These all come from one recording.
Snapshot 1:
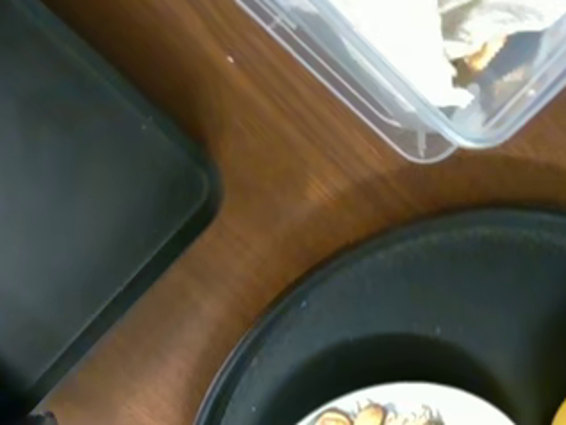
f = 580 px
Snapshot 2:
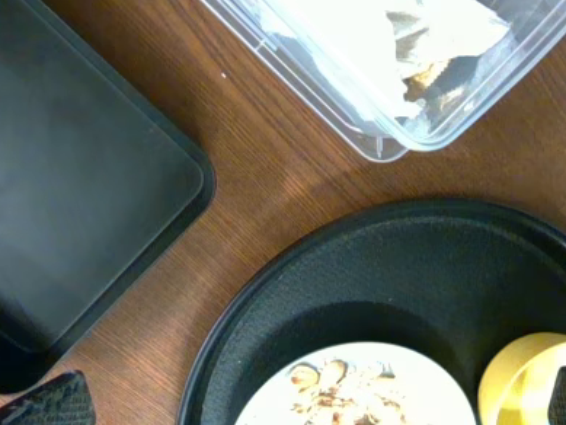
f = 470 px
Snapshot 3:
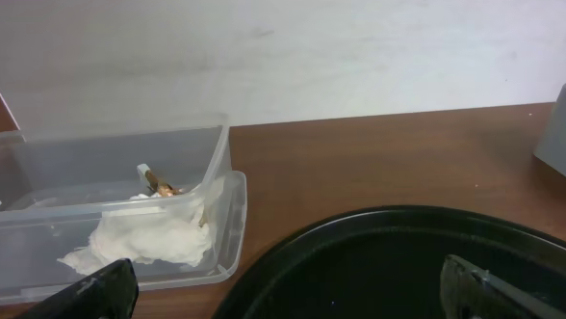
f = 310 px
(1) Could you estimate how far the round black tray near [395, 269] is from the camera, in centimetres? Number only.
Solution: 29.0
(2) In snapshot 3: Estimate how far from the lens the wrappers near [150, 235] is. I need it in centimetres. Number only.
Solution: 29.7
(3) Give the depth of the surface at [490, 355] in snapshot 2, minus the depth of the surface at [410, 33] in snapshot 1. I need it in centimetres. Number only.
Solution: 7.4
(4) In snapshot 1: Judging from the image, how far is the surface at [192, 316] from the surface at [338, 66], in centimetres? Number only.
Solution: 15.9
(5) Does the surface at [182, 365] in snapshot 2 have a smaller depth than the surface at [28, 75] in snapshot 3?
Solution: Yes.
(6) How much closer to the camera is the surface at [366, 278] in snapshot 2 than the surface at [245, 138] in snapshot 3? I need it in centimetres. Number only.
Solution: 24.1
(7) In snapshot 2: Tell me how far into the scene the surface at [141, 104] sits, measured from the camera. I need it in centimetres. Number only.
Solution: 30.4
